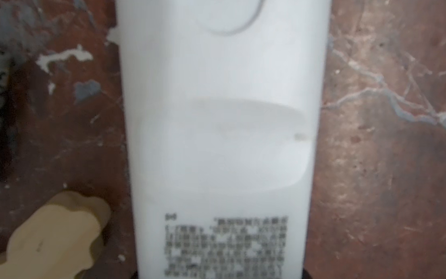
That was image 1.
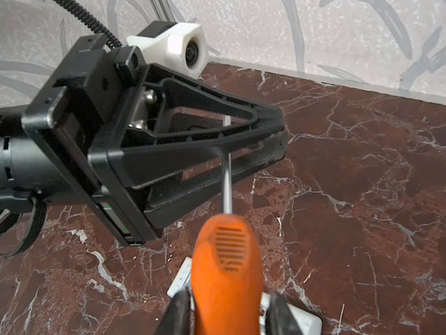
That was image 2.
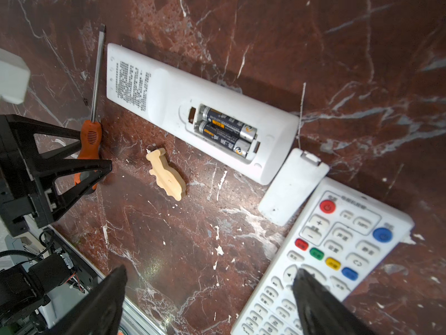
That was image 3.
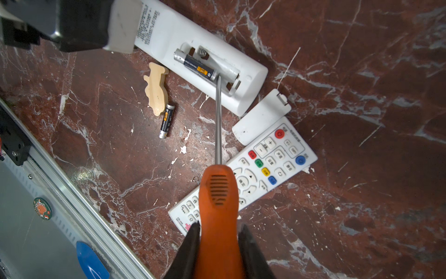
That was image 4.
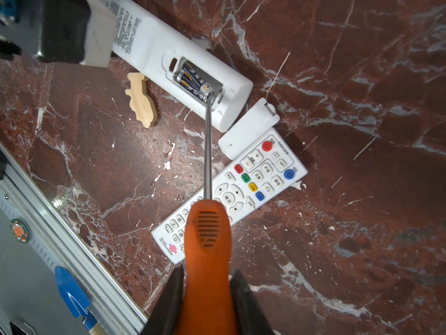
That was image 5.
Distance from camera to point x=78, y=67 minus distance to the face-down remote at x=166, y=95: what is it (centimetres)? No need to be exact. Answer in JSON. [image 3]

{"answer_cm": 7}

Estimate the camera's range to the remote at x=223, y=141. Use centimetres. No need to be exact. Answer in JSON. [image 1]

{"answer_cm": 6}

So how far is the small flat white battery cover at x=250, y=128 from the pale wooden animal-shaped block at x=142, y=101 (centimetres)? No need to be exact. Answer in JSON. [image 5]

{"answer_cm": 12}

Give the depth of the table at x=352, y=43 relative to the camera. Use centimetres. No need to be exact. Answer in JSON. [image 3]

{"answer_cm": 11}

